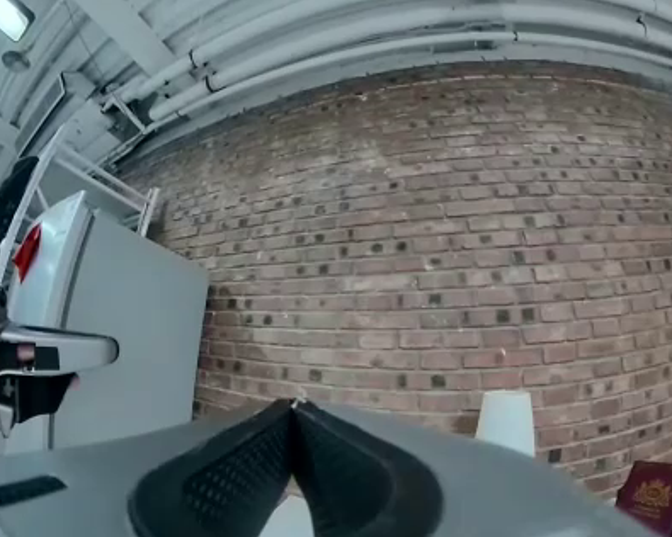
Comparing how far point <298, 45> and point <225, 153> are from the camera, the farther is point <225, 153>.
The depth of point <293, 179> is 105.2 cm.
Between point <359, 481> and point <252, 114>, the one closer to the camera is point <359, 481>.
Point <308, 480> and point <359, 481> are 3.7 cm apart.
